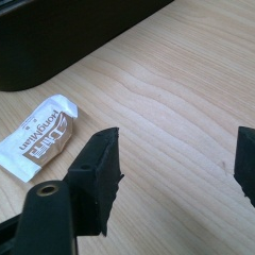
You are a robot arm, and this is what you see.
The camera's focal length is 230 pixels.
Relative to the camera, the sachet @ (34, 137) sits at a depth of seventeen centimetres.
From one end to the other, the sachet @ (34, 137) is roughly six centimetres.
